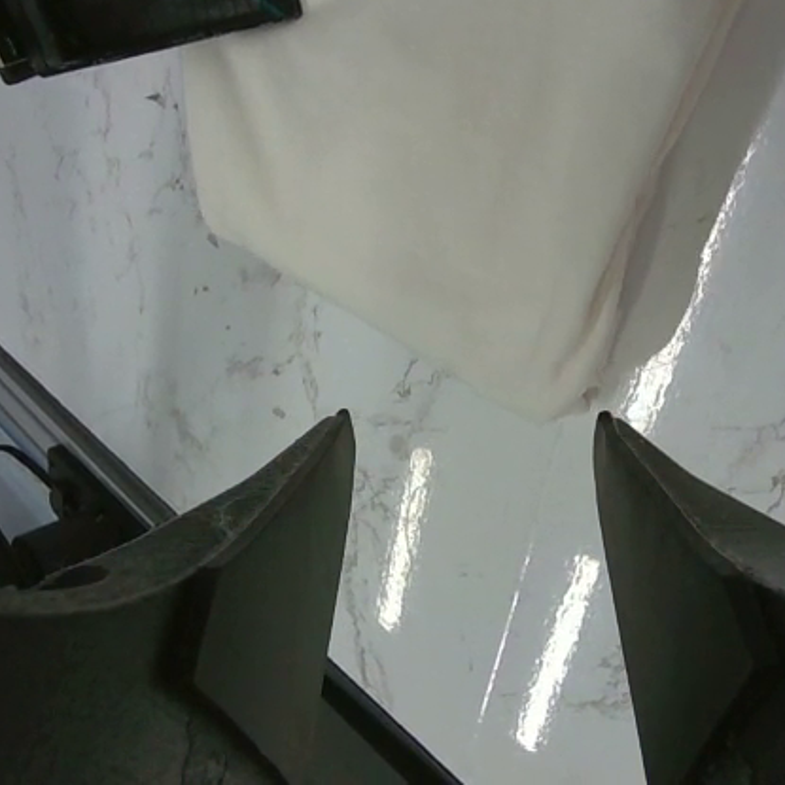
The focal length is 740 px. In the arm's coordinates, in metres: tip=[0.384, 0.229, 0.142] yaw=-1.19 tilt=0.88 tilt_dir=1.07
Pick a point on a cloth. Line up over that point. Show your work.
Cloth: pixel (439, 146)
Where the gripper would land: (706, 323)
Gap right in the image ≈ -0.074 m
Gap up in the image ≈ 0.059 m
Image right, in the arm's axes = (cos(yaw), sin(yaw)) = (cos(-1.19), sin(-1.19)) = (0.372, -0.928)
Image up, in the arm's axes = (-sin(yaw), cos(yaw)) = (0.928, 0.372)
Move = gap right × image right + gap up × image up = -0.074 × (0.372, -0.928) + 0.059 × (0.928, 0.372) = (0.027, 0.091) m
New position = tip + move = (0.384, 0.229) + (0.027, 0.091) = (0.411, 0.320) m
Distance to move = √(0.027² + 0.091²) = 0.095 m
Already lined up (within 0.02 m)? 0.095 ≥ 0.02, so no
